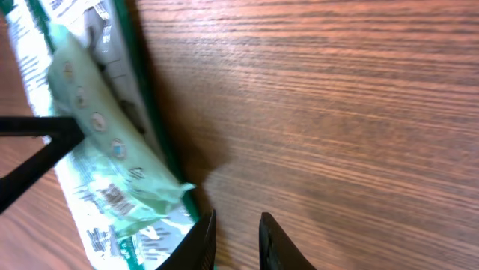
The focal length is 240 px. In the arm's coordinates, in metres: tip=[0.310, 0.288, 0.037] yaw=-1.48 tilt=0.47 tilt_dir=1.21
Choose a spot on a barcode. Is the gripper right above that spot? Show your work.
Barcode: pixel (114, 196)
Where the gripper would land: (272, 179)
Offset right in the picture ≈ -0.107 m
Offset up in the picture ≈ -0.024 m
Picture right, in the arm's axes = (cos(yaw), sin(yaw)) = (cos(-1.48), sin(-1.48)) = (0.091, -0.996)
Picture up, in the arm's axes = (-sin(yaw), cos(yaw)) = (0.996, 0.091)
Move = offset right × picture right + offset up × picture up = -0.107 × (0.091, -0.996) + (-0.024) × (0.996, 0.091) = (-0.034, 0.104) m
New position = tip + move = (0.310, 0.288) + (-0.034, 0.104) = (0.276, 0.392) m
Distance to move = √((-0.034)² + 0.104²) = 0.109 m
Lined up (within 0.02 m)? 0.109 ≥ 0.02, so no
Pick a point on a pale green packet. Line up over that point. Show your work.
Pale green packet: pixel (138, 196)
Where the gripper would land: (272, 179)
Offset right in the picture ≈ -0.084 m
Offset up in the picture ≈ -0.019 m
Picture right, in the arm's axes = (cos(yaw), sin(yaw)) = (cos(-1.48), sin(-1.48)) = (0.091, -0.996)
Picture up, in the arm's axes = (-sin(yaw), cos(yaw)) = (0.996, 0.091)
Move = offset right × picture right + offset up × picture up = -0.084 × (0.091, -0.996) + (-0.019) × (0.996, 0.091) = (-0.027, 0.082) m
New position = tip + move = (0.310, 0.288) + (-0.027, 0.082) = (0.283, 0.370) m
Distance to move = √((-0.027)² + 0.082²) = 0.086 m
Lined up before moving (within 0.02 m)? 0.086 ≥ 0.02, so no
